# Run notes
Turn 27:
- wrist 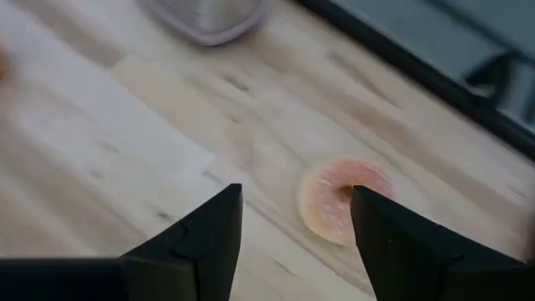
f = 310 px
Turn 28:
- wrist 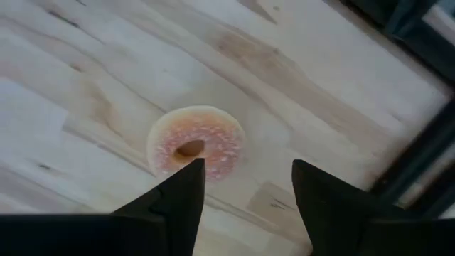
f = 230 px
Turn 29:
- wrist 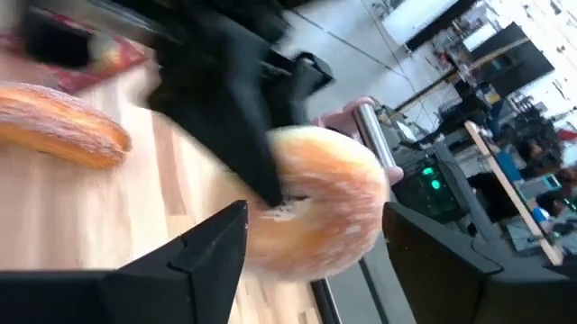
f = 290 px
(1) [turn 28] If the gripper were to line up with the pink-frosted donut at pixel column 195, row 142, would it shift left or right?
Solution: left
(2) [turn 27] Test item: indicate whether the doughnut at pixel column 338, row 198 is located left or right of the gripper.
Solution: right
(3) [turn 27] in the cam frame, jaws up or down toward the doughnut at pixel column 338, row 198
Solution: down
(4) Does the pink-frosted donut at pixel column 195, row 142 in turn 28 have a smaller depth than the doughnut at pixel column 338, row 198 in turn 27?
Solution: yes
